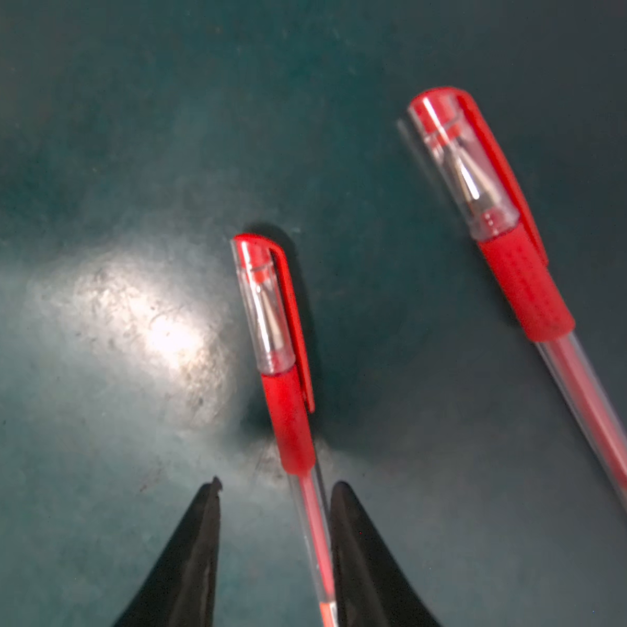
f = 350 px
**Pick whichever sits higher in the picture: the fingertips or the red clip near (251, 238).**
the red clip near (251, 238)

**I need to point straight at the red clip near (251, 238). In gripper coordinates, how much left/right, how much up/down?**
0.5 cm left, 6.0 cm up

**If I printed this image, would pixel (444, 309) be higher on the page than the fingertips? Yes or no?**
yes

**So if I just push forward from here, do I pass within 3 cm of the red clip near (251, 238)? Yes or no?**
no

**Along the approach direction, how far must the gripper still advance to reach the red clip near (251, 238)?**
3.2 cm

